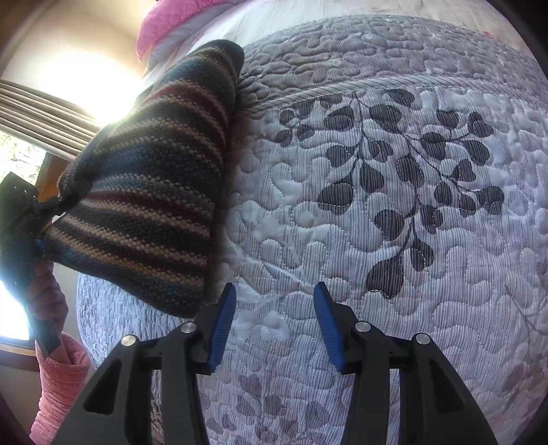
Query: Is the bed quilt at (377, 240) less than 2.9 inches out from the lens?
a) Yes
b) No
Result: b
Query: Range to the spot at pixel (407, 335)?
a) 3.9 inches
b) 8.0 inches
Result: a
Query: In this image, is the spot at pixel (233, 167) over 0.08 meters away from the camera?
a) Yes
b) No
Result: a
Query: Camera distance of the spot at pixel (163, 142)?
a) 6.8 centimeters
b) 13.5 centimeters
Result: b
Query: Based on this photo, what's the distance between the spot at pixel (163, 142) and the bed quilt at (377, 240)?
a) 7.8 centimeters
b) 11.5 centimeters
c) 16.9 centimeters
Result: c
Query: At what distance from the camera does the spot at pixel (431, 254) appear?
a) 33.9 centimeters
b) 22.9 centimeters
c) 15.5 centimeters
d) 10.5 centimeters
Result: d
